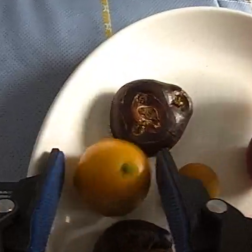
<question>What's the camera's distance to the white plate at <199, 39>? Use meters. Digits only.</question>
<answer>0.174</answer>
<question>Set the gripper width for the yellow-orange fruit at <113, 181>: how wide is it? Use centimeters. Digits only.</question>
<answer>3.4</answer>
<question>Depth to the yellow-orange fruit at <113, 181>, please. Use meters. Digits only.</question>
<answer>0.105</answer>
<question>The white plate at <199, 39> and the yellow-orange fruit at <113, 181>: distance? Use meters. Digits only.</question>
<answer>0.117</answer>
